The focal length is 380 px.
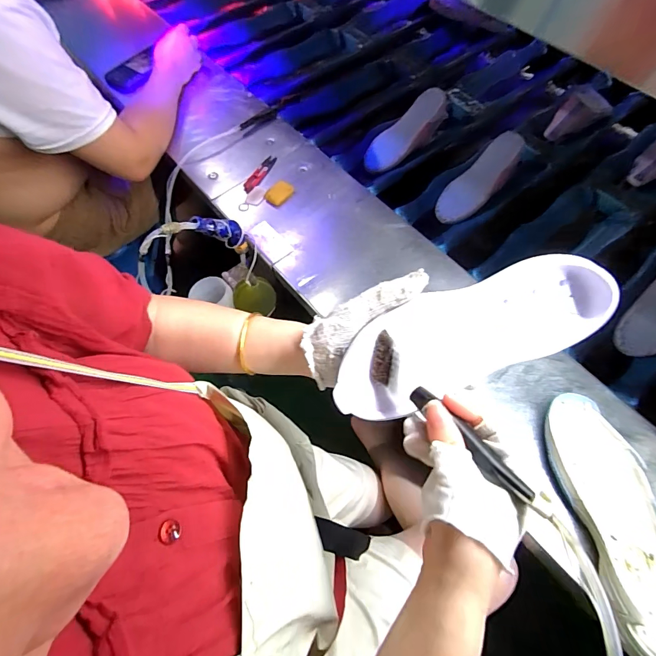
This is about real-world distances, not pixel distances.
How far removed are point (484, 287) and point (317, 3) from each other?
1.275 meters

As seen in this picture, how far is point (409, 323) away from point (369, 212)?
429 mm

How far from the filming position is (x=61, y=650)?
16.1cm

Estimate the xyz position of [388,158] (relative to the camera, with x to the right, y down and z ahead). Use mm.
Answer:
(131, -367, 821)

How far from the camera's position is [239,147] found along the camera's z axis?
0.784 meters

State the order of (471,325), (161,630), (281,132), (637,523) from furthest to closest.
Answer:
(281,132) → (637,523) → (471,325) → (161,630)

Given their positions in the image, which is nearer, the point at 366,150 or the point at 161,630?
the point at 161,630

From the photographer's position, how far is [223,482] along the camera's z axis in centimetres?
26.2

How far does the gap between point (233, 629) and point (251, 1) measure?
155.0cm

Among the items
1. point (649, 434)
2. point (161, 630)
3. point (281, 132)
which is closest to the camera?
point (161, 630)

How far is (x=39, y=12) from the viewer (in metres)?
0.527

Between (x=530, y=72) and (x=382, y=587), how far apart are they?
1286 mm

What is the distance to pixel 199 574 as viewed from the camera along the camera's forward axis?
21.5 centimetres

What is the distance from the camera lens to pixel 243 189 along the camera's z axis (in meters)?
0.726

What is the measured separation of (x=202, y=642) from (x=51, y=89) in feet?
2.343

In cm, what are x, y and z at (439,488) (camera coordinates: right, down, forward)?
(7.1, 10.1, 24.0)

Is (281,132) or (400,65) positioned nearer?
(281,132)

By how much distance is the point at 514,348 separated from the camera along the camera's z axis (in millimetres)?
310

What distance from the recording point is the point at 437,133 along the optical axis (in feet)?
3.129

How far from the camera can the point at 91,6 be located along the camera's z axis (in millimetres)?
1158

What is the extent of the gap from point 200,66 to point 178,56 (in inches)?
3.01

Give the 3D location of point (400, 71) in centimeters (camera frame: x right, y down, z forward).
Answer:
(18.4, -65.3, 96.9)

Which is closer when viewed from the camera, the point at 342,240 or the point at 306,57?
the point at 342,240
